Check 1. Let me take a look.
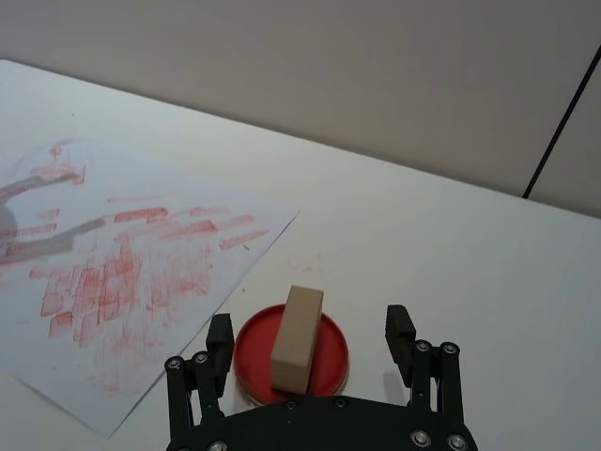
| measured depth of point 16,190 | 32.3 centimeters |
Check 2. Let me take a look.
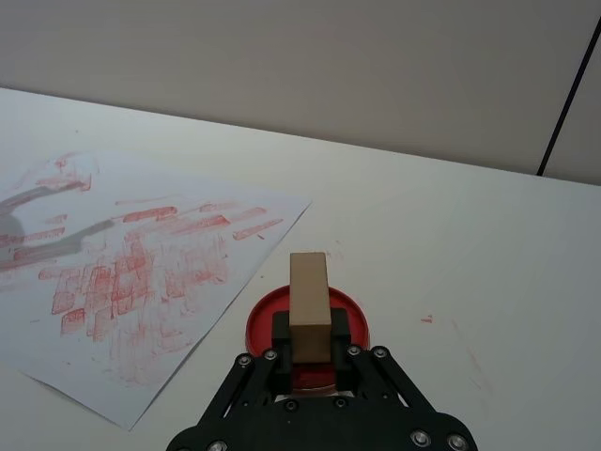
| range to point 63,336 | 22.3 centimeters |
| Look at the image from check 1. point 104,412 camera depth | 20.5 centimeters |
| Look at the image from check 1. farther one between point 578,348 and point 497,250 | point 497,250 |
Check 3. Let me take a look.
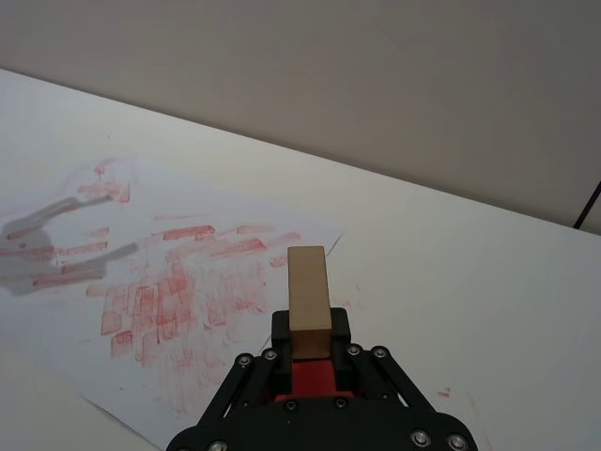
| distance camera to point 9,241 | 30.0 centimeters |
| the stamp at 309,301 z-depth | 16.3 centimeters |
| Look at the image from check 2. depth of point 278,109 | 42.9 centimeters |
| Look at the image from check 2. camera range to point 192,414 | 18.8 centimeters |
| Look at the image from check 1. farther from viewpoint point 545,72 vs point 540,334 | point 545,72 |
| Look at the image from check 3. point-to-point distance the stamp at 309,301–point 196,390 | 11.0 centimeters |
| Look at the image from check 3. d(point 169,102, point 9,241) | 27.7 centimeters |
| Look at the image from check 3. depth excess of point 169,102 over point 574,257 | 20.1 centimeters |
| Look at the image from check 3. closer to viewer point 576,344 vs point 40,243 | point 576,344 |
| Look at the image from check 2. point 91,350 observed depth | 21.6 centimeters |
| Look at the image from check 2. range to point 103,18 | 44.3 centimeters |
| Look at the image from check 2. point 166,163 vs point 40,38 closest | point 166,163 |
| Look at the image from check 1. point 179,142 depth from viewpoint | 39.2 centimeters |
